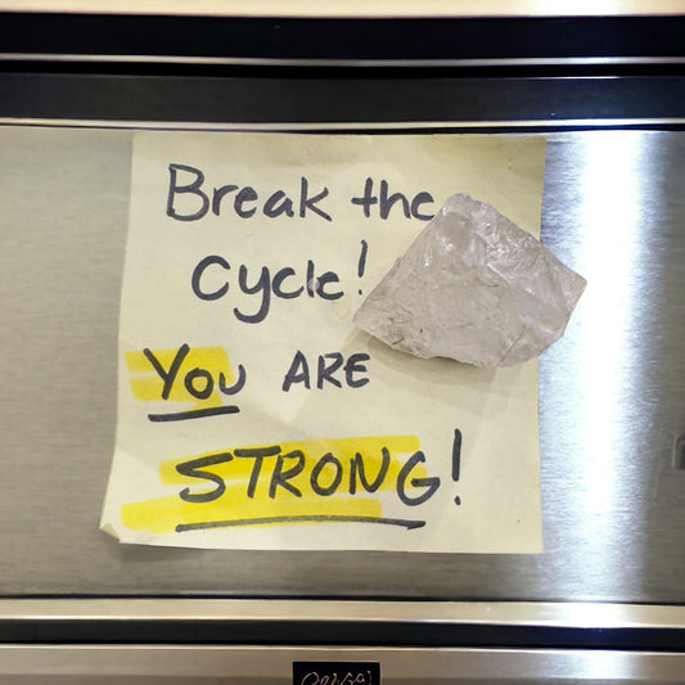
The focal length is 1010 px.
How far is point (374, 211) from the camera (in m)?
0.184
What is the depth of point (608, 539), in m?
0.182
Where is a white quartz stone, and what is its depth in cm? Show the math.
Position in the image: (473, 292)
Edge pixels: (365, 300), (584, 282)
Size in pixels = √((584 − 365)² + (300 − 282)²) = 220 px
True size ≈ 3.9 cm
Depth = focal length × true size ÷ size in pixels = 1010 × 3.9 ÷ 220 = 17.9 cm
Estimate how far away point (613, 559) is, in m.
0.182
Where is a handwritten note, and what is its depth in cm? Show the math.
Position in the image: (298, 356)
Edge pixels: (237, 136), (375, 549)
Size in pixels = √((375 − 237)² + (549 − 136)²) = 435 px
True size ≈ 7.9 cm
Depth = focal length × true size ÷ size in pixels = 1010 × 7.9 ÷ 435 = 18.3 cm
